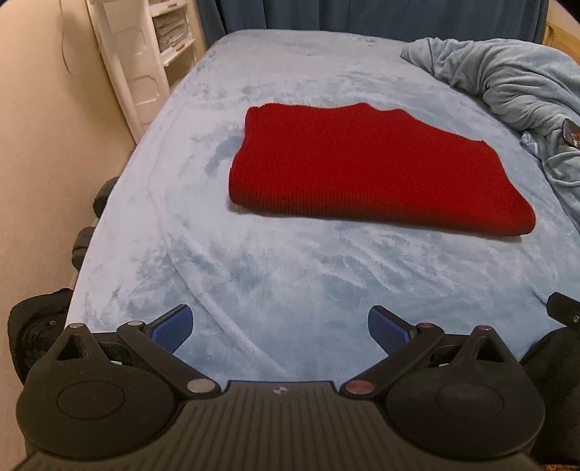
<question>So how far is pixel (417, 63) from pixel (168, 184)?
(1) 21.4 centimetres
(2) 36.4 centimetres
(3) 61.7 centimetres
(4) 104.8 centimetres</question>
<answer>4</answer>
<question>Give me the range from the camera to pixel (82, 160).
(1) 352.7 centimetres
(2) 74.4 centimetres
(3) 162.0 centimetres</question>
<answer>2</answer>
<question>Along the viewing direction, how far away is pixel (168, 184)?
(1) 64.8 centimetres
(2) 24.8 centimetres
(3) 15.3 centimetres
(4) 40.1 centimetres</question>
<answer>4</answer>
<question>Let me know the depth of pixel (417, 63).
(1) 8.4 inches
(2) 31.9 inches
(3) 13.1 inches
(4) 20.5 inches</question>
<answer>2</answer>
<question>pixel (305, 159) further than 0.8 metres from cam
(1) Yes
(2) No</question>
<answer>2</answer>
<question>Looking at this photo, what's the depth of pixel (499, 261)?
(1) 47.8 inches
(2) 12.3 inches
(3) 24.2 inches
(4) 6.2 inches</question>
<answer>2</answer>
